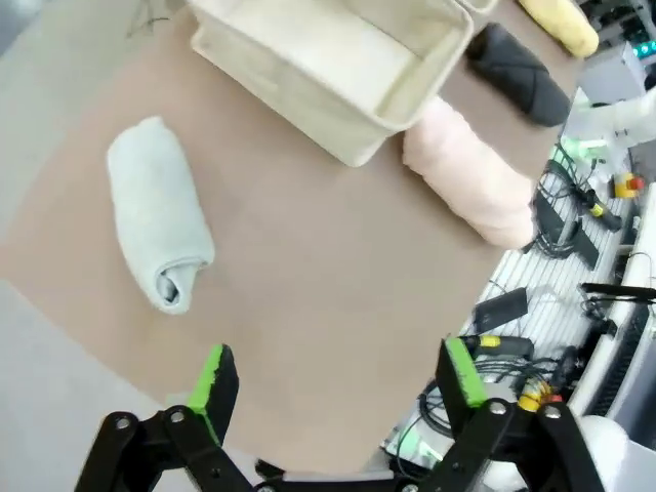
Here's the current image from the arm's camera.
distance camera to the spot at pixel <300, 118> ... 17 in.
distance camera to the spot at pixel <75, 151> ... 15 in.
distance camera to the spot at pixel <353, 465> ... 19 in.
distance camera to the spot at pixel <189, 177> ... 15 in.
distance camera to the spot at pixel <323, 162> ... 18 in.
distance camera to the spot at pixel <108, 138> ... 15 in.
